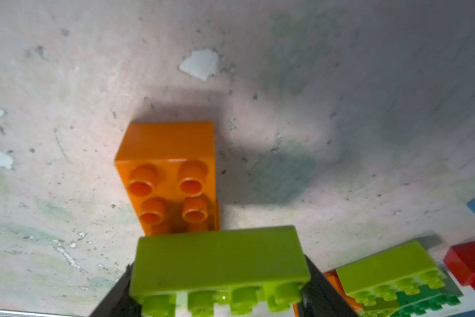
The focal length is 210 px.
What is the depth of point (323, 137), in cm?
9.0
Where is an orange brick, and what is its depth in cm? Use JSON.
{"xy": [165, 158], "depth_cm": 6.7}
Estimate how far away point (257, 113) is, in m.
0.08
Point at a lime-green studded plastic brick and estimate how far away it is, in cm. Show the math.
Pixel: (236, 268)
Opposite edges: (130, 281), (307, 266)
Apparent size = √((307 - 130)² + (281 - 266)²) = 178 px
Physical size ≈ 6.0 cm
Depth = focal length × physical size / apparent size = 210 × 6.0 / 178 = 7.1 cm
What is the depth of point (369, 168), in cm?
10.4
